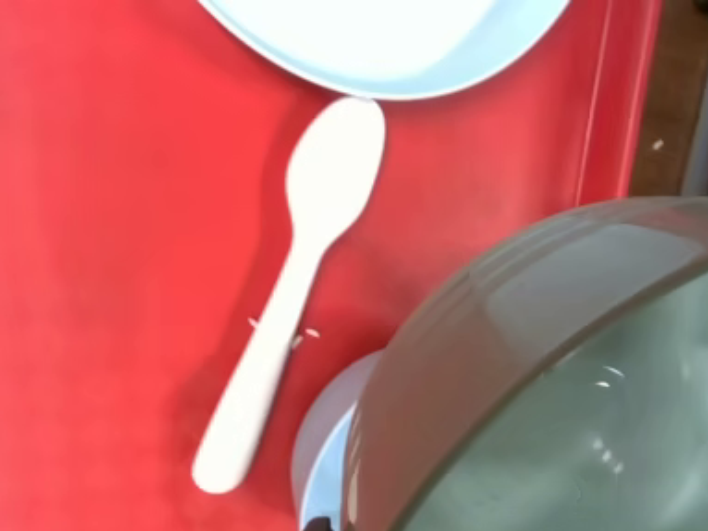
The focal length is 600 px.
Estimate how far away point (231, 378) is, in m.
0.227
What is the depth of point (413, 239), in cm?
24.8
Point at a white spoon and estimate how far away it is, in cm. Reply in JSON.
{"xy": [333, 167], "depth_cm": 21.7}
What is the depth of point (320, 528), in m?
0.087
